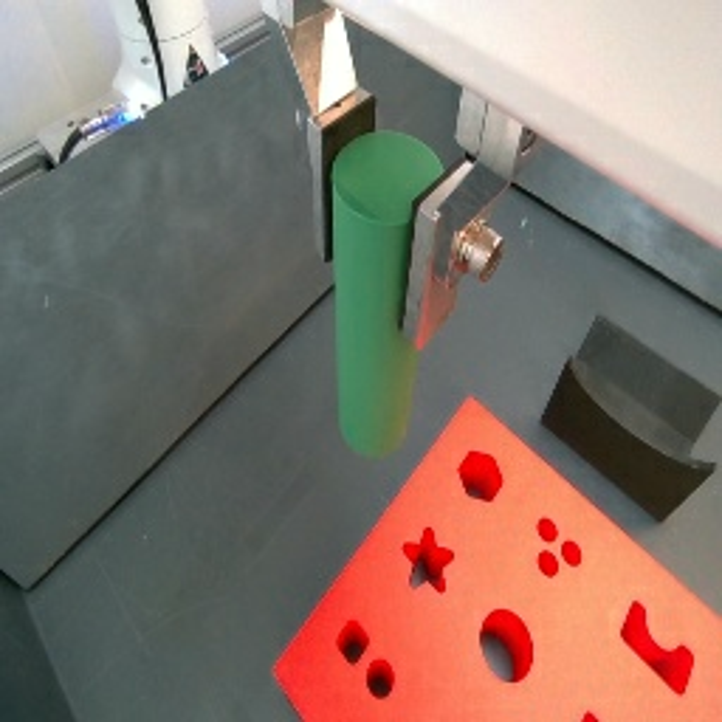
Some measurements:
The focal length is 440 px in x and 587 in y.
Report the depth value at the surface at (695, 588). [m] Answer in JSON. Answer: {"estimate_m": 0.358}
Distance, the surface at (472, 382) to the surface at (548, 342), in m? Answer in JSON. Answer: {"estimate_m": 0.098}
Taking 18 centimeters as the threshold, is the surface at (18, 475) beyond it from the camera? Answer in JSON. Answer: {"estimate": true}
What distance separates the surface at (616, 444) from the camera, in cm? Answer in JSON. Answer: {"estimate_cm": 37.7}
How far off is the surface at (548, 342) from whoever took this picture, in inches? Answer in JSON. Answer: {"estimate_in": 18.8}
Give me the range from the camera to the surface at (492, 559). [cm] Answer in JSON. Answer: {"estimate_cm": 32.1}
